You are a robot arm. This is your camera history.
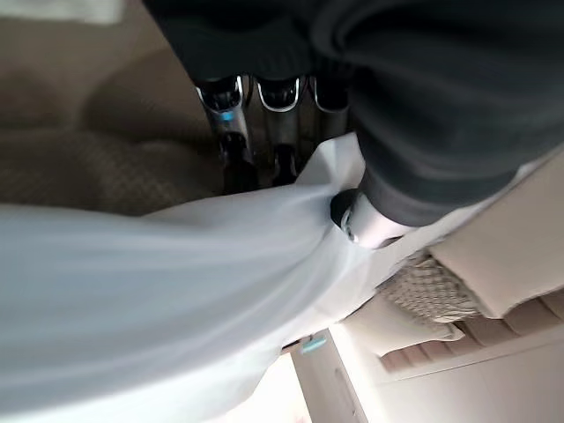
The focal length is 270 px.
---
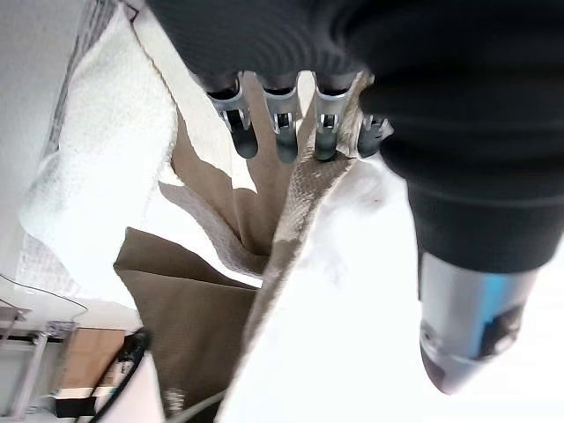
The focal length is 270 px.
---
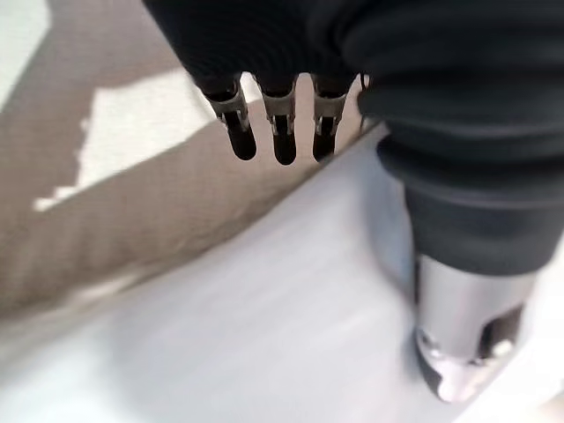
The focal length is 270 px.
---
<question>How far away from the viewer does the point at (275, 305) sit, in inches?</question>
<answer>6.0in.</answer>
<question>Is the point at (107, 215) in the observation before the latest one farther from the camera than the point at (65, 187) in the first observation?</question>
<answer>Yes.</answer>
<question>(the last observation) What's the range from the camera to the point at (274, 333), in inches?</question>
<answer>5.8in.</answer>
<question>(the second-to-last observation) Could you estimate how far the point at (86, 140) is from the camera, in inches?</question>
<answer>18.5in.</answer>
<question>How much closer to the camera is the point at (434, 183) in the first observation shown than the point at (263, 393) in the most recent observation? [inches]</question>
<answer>3.0in.</answer>
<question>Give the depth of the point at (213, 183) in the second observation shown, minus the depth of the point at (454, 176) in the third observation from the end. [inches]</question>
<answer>13.7in.</answer>
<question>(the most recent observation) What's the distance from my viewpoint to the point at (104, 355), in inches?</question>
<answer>6.2in.</answer>
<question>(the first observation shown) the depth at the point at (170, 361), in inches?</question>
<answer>4.8in.</answer>
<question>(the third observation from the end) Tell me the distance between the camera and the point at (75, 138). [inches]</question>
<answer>5.2in.</answer>
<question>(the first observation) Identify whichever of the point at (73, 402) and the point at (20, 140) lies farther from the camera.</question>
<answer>The point at (20, 140).</answer>
